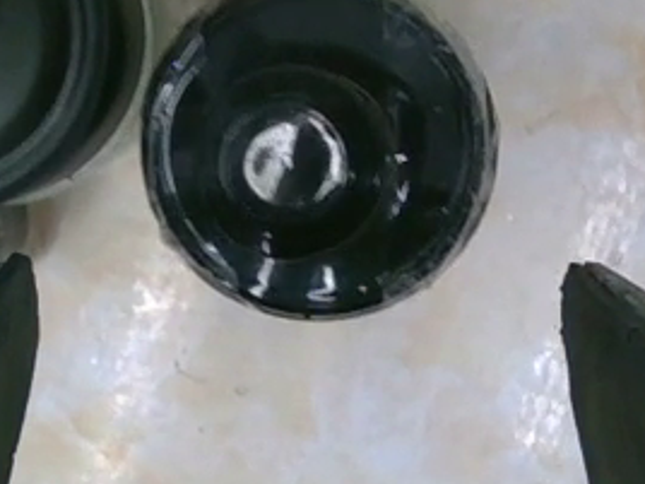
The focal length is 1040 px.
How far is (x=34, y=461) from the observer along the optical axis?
11.59 inches

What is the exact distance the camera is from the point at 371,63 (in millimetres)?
155

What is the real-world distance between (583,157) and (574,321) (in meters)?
0.137

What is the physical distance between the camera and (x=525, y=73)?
269mm

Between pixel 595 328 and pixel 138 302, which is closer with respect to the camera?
pixel 595 328

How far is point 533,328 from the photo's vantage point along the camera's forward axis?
0.921 feet

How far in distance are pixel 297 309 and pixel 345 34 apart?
4.5 cm

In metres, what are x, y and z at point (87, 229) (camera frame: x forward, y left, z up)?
(0.282, 0.063, 0.004)

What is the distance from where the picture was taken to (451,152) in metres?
0.162

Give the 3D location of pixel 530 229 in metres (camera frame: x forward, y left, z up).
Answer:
(0.276, -0.055, 0.004)

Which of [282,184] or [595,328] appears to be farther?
[282,184]

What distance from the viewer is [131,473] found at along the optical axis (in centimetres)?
29.4

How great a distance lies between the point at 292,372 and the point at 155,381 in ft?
0.123

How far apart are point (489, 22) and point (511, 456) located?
11.6 cm

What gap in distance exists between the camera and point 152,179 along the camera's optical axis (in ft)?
0.551

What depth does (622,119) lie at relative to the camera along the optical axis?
27.0cm

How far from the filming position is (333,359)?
285 millimetres

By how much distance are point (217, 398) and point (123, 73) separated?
133 mm

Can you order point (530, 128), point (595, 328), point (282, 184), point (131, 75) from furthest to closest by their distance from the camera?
point (530, 128) > point (131, 75) > point (282, 184) > point (595, 328)

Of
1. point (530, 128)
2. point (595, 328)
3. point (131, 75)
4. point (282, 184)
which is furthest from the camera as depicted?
point (530, 128)

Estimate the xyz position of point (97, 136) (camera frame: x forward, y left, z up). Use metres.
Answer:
(0.179, 0.039, 0.019)

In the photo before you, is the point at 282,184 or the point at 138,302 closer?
the point at 282,184

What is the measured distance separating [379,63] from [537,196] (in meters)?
0.130
